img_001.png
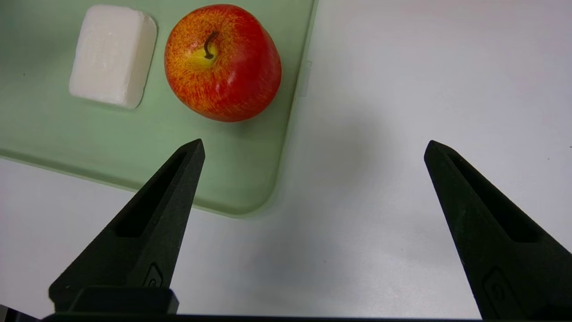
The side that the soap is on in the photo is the left.
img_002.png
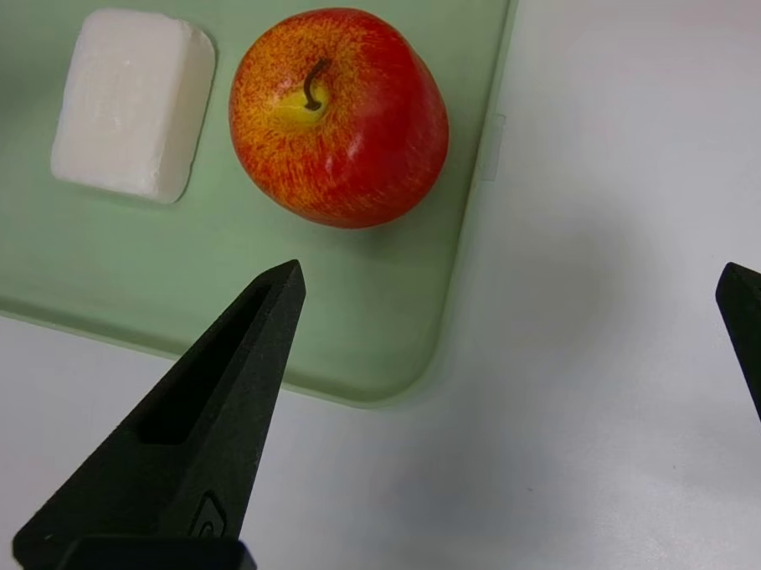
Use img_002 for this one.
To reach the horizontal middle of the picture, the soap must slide right.
